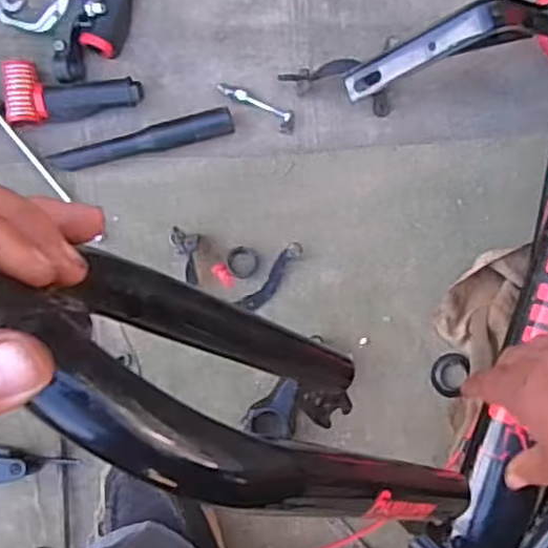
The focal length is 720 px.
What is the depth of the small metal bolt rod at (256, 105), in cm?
74.1
